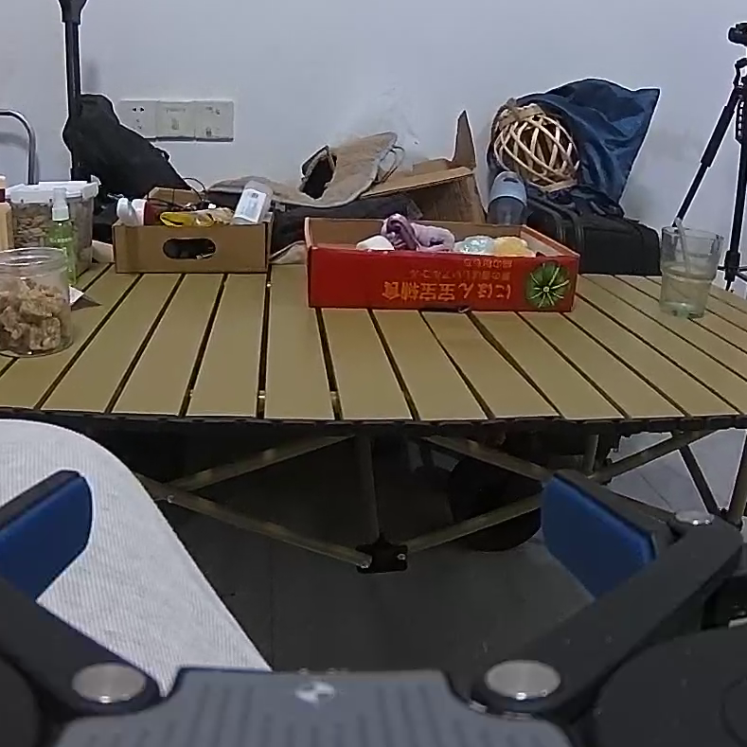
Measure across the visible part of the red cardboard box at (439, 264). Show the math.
Physical span ≈ 32.6 cm
Edges: (307, 262), (578, 267)
Apparent span = √((578 - 307)² + (267 - 262)²) = 271 px
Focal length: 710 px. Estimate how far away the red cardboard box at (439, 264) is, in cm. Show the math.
Depth = focal length · physical span / apparent span = 710 · 32.6 / 271 = 85.4 cm
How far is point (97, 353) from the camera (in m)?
0.650
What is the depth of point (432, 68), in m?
1.522
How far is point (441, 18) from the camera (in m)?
1.493
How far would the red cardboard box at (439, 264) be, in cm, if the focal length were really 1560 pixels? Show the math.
Depth = focal length · physical span / apparent span = 1560 · 32.6 / 271 = 187.7 cm
